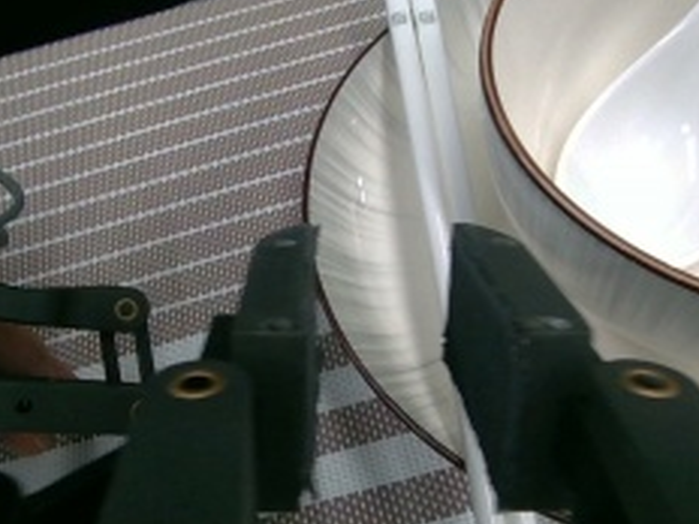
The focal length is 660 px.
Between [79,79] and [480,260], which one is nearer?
[480,260]

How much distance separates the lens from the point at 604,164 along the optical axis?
16.4 cm

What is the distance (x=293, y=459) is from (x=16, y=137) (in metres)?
0.228

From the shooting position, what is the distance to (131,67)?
0.260 meters

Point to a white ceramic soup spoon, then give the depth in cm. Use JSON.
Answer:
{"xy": [688, 106], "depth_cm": 15.9}

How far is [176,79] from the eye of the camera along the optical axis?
0.252m

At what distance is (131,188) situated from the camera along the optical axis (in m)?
0.228

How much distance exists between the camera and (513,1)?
0.473 ft

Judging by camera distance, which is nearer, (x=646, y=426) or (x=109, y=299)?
(x=646, y=426)

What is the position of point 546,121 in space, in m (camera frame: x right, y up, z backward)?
(0.050, 0.036, -0.168)

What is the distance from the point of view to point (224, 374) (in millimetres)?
69

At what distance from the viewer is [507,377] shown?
0.241ft

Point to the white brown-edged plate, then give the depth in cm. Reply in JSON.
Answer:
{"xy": [372, 254], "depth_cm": 18.1}

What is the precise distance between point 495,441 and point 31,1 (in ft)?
3.913

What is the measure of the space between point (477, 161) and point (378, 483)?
92mm

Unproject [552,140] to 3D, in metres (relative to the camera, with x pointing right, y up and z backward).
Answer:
(0.052, 0.031, -0.169)

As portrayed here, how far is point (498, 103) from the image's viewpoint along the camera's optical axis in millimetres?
127

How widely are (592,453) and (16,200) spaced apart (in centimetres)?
15.8
